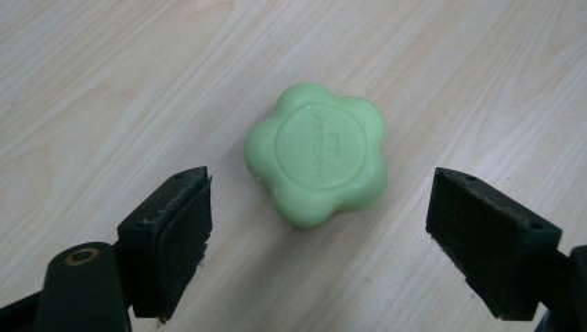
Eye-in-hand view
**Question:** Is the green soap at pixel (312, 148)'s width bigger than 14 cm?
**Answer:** no

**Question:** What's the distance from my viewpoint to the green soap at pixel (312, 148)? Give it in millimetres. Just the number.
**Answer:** 125

